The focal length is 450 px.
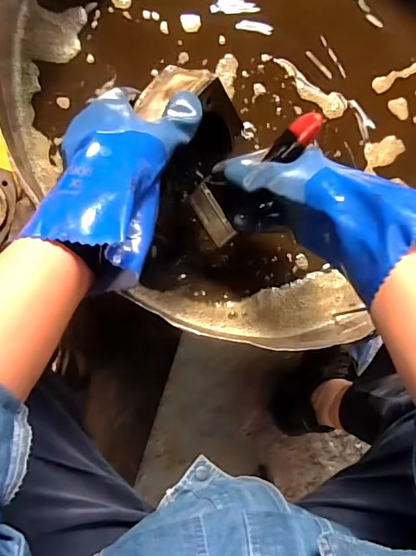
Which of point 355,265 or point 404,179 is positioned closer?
point 355,265

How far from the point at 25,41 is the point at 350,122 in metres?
0.387

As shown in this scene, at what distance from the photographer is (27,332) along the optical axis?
300mm

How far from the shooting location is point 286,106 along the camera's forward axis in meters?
0.551

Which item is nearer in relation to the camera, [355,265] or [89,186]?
[89,186]

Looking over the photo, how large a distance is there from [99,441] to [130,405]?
90 millimetres

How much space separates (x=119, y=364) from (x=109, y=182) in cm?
56.2

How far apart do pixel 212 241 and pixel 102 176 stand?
0.628 feet

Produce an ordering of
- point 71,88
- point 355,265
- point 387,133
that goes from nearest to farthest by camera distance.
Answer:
point 355,265, point 71,88, point 387,133

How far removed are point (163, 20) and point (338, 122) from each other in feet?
0.784

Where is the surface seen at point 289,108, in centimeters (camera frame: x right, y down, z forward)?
(10.2, -20.6, 55.3)

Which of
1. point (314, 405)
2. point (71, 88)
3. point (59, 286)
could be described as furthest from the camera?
point (314, 405)

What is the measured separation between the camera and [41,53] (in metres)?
0.510

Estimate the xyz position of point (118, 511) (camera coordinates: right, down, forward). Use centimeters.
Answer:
(-8.3, 21.8, 41.4)

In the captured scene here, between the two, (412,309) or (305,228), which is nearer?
(412,309)

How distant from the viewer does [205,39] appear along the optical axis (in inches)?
21.17

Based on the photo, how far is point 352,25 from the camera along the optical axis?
57.4 cm

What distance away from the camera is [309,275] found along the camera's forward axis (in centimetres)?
56.6

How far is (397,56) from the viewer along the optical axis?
1.910 feet

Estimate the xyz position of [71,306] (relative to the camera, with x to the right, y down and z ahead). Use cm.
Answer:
(-10.0, 2.1, 33.5)

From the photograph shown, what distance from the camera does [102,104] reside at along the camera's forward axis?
42.2cm

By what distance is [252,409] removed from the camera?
85.9 cm

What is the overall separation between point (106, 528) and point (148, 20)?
0.538 meters
